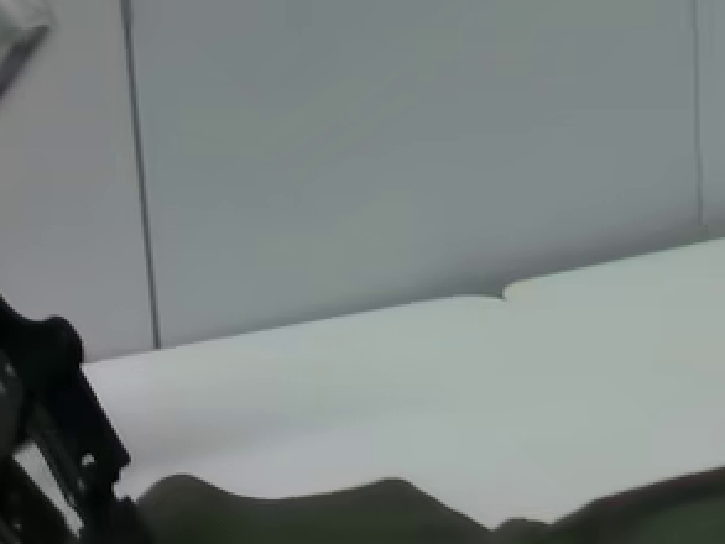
| estimated 3D distance, the spot at pixel (92, 473) to the spot at pixel (87, 184) (millimeters) | 307 |
| d(the spot at pixel (77, 518), the spot at pixel (48, 359)) (millimeters) | 80 |
| nearer to lens (the spot at pixel (92, 473) / the spot at pixel (718, 157)) | spot at pixel (92, 473) |
